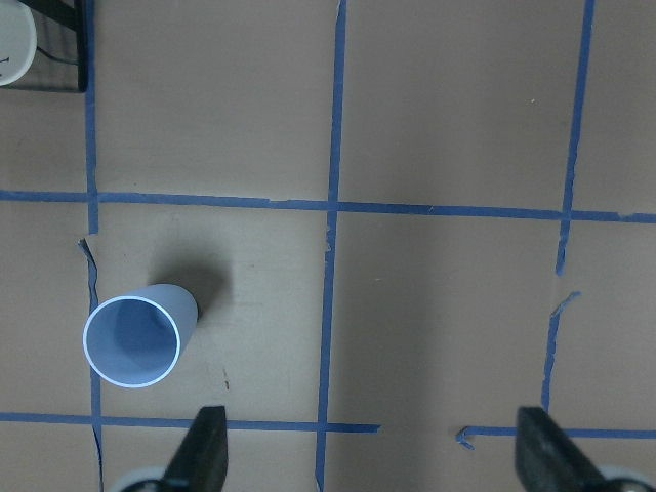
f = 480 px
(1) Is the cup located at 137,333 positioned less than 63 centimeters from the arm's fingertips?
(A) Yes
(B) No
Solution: A
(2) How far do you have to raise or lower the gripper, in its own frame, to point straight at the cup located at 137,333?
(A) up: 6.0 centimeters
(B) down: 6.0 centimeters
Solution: B
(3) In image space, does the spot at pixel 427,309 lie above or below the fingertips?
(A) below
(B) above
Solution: B
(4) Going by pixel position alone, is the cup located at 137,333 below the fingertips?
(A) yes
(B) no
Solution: B
